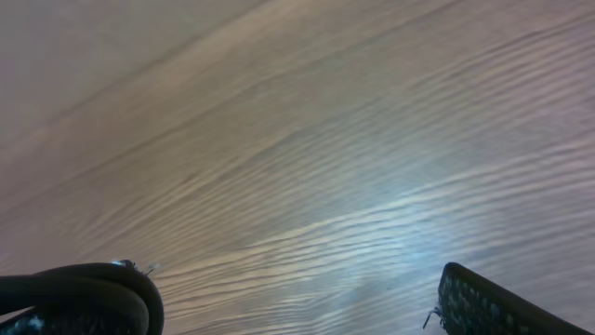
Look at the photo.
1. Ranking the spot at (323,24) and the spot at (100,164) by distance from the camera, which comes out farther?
the spot at (100,164)
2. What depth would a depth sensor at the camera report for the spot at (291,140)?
0.379 m
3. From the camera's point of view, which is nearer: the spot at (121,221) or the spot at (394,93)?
the spot at (394,93)
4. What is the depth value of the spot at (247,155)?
0.395 m
